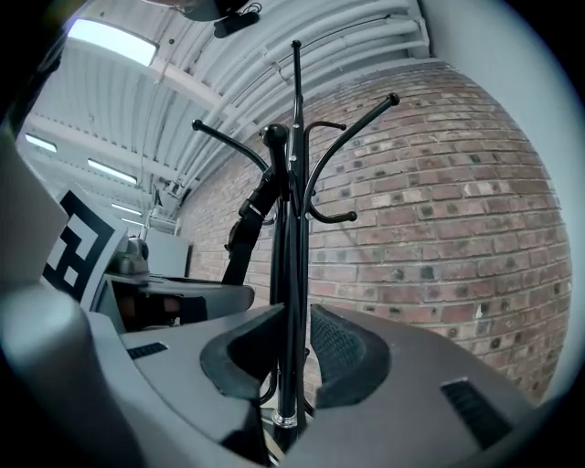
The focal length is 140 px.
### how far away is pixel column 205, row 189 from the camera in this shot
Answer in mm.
1690

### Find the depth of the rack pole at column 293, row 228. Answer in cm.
18.4

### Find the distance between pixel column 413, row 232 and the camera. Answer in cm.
33.4

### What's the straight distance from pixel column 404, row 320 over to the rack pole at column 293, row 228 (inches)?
16.1

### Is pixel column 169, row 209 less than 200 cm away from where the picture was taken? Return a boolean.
False

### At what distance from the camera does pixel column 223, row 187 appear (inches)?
48.7

